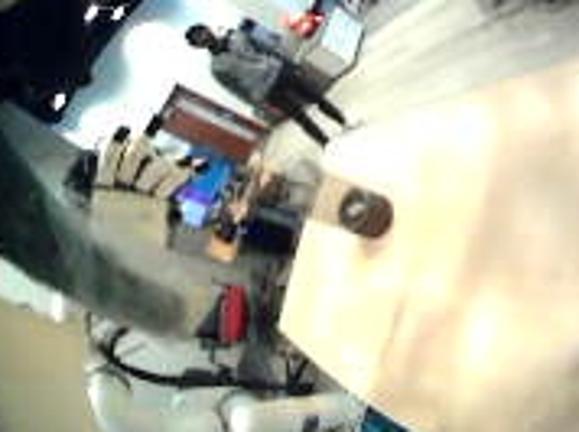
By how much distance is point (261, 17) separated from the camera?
121.74 inches

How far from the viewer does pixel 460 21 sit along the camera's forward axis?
1.166 m

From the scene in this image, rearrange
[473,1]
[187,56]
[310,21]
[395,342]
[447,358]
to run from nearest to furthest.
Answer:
[447,358], [395,342], [473,1], [310,21], [187,56]

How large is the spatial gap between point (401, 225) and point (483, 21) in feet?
5.799

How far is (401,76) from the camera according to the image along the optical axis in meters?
1.683

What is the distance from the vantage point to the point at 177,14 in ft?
11.430

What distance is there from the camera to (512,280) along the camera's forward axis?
0.965 ft

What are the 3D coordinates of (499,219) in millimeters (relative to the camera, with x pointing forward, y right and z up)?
(334, 364, -25)

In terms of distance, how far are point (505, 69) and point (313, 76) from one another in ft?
7.983

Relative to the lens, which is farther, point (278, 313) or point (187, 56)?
point (187, 56)

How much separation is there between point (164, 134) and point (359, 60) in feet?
10.898

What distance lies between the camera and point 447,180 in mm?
450

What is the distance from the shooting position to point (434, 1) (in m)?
1.452

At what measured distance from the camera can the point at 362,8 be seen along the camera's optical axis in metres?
2.857

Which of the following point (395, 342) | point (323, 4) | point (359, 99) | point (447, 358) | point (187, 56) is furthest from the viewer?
point (187, 56)

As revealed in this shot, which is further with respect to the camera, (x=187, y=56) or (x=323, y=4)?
(x=187, y=56)

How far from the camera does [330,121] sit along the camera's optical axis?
2.602m

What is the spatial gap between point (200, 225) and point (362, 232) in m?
1.994

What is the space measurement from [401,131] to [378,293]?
44.4 cm

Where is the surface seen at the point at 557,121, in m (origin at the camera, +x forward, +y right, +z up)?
(0.236, 0.462, 0.139)

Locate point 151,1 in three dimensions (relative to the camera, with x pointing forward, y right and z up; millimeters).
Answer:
(3260, -2945, 3801)

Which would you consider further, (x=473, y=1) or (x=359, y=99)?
(x=359, y=99)

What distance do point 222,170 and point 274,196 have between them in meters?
0.934
